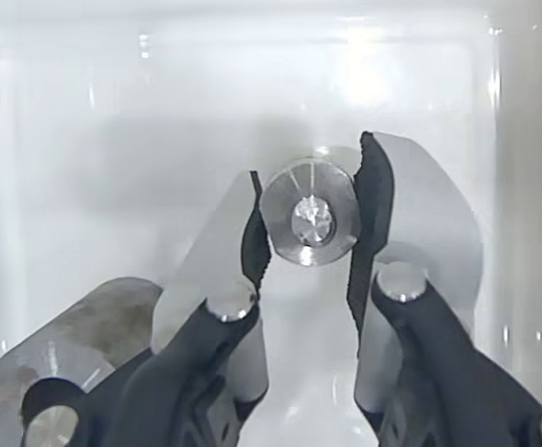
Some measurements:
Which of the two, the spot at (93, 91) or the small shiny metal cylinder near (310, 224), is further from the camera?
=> the spot at (93, 91)
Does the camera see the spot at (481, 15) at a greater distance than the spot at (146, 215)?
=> no
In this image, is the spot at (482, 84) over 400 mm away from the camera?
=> no
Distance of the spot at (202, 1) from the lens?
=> 152 mm
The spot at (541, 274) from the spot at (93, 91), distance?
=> 154 mm
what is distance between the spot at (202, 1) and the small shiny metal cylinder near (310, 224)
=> 91 mm
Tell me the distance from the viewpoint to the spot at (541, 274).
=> 141 mm
